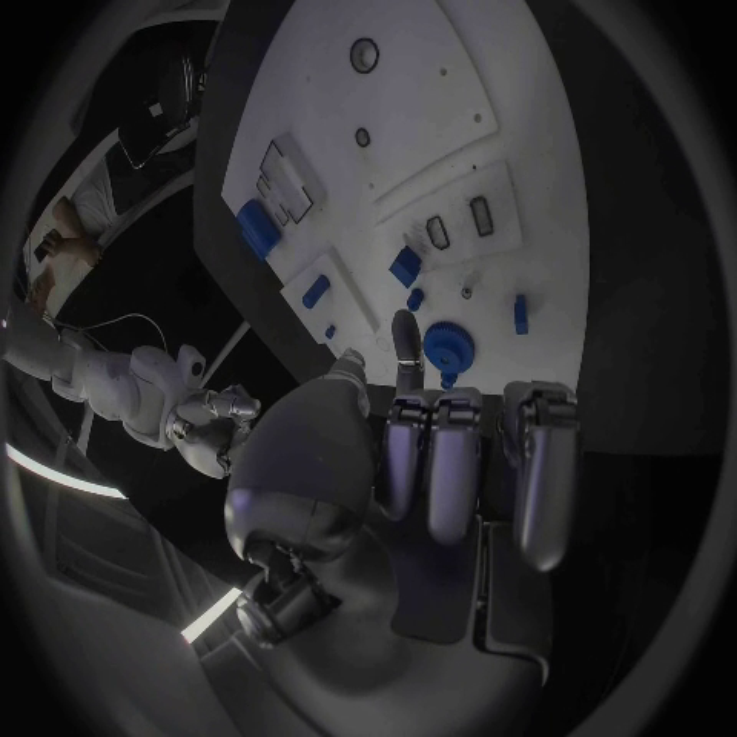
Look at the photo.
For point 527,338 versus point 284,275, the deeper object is point 284,275.
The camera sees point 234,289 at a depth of 44.3 cm.
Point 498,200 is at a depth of 10.0 cm.
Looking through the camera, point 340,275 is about 21.2 cm away.
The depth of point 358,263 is 20.2 cm.
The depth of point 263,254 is 22.5 cm.
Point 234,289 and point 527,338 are 58.5 cm apart.
